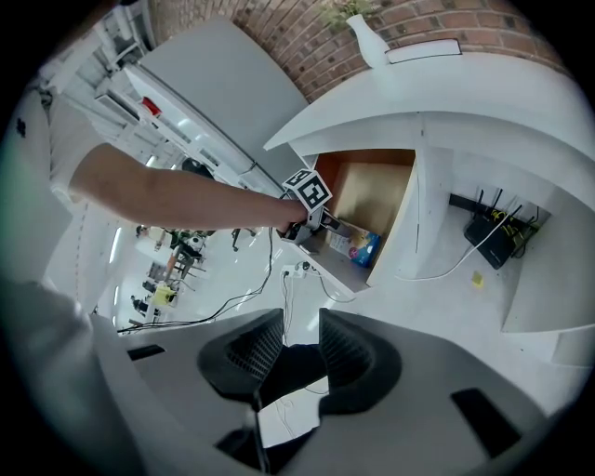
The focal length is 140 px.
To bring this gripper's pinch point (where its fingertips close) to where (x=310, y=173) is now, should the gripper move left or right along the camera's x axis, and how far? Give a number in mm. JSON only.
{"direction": "right", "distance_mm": 30}

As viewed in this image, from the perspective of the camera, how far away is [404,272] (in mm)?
636

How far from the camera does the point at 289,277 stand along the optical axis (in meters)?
1.129

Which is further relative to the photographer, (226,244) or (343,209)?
(226,244)

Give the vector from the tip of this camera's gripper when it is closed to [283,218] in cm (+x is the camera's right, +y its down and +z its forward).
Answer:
(-2.7, -9.7, 17.8)

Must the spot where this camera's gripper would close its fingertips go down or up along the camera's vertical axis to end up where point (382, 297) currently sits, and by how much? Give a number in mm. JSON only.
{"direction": "down", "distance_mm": 261}

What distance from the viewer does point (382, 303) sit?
2.143ft

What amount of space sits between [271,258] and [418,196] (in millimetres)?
1305

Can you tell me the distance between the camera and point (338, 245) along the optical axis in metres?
0.424

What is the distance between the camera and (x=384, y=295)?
2.187ft

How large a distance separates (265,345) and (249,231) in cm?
197.3

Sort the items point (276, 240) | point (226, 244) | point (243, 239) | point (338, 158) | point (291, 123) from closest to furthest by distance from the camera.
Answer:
1. point (291, 123)
2. point (338, 158)
3. point (276, 240)
4. point (243, 239)
5. point (226, 244)

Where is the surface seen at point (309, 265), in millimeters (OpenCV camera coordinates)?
(74, 195, 1063)

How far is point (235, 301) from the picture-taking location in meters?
1.451

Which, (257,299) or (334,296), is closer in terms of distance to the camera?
(334,296)

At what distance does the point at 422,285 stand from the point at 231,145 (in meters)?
1.190

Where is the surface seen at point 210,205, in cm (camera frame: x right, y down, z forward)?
(-14.0, -5.4, 19.6)

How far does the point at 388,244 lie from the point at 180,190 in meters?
0.349

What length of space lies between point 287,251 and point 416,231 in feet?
3.536

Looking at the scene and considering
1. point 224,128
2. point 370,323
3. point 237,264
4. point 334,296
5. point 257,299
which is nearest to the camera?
point 370,323

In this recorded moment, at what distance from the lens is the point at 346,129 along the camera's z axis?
208mm

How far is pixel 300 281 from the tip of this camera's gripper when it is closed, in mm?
981

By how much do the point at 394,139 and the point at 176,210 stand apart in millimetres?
350

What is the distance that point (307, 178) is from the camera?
262 mm

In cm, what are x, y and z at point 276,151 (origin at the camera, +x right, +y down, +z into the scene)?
(-12.7, -49.6, 69.9)

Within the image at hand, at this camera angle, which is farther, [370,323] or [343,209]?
[343,209]

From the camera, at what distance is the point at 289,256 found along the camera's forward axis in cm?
125.3
